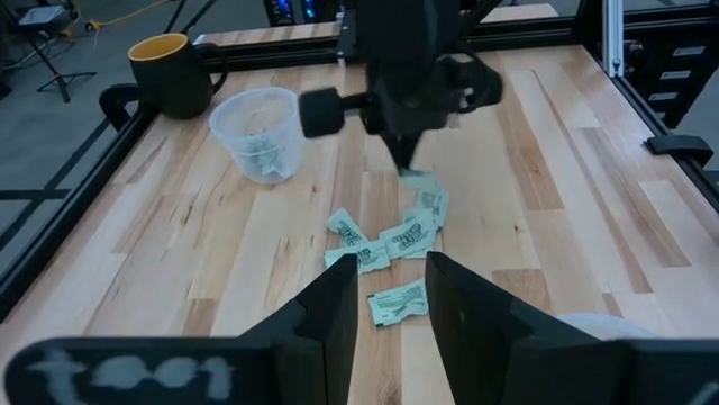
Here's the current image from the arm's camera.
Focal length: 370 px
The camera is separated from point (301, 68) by 26.3 in.
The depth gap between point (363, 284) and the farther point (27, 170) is 65.8 in.
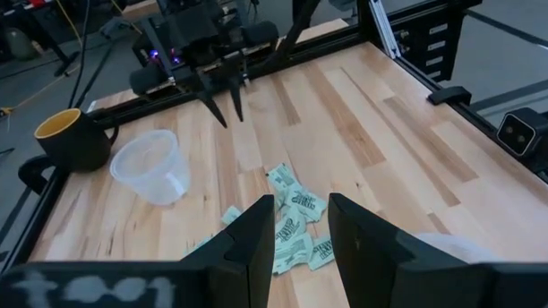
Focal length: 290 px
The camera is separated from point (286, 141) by 20.2 in.
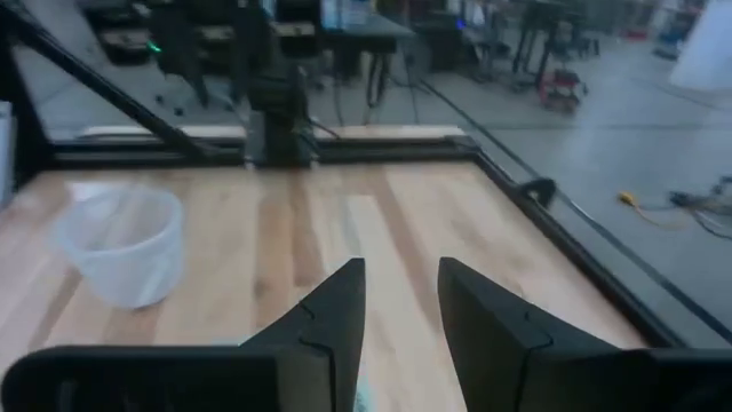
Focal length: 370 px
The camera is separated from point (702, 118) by 155.9 in.
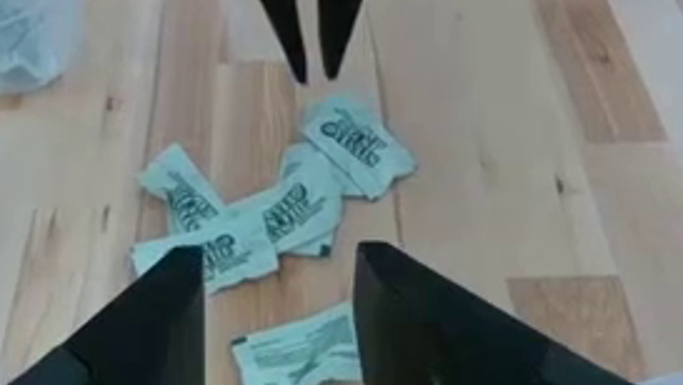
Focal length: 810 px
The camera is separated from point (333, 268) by 14.5 in.
